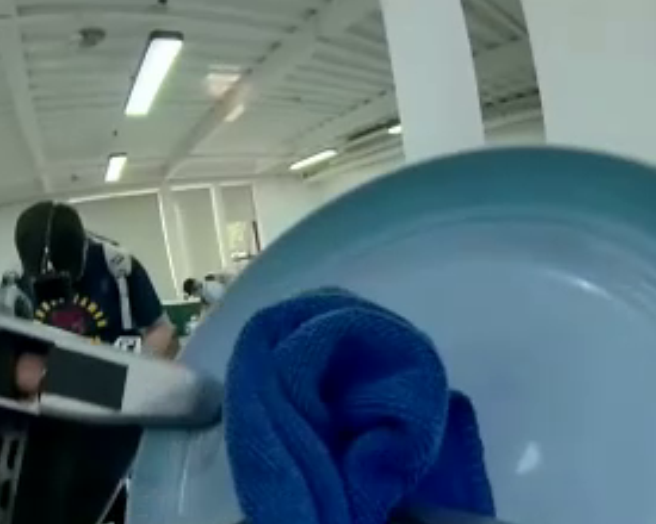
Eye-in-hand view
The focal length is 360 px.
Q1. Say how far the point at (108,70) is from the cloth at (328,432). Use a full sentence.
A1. distance from the point at (108,70) to the cloth at (328,432) is roughly 11.0 feet

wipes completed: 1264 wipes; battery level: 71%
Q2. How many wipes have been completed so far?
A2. 1264 wipes have been completed so far.

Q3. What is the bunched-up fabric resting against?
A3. The blue cloth is against the face of a large, light blue plate.

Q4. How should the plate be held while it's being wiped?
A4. Grip it firmly by the rim and wipe gently so it doesn't slip or chip.

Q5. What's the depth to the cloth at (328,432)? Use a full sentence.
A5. The distance from the camera to the cloth at (328,432) is 0.3 feet.

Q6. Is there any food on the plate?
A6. No, there's no food on it.

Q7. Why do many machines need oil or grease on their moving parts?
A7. Lubrication reduces friction, which cuts down on wear and heat.

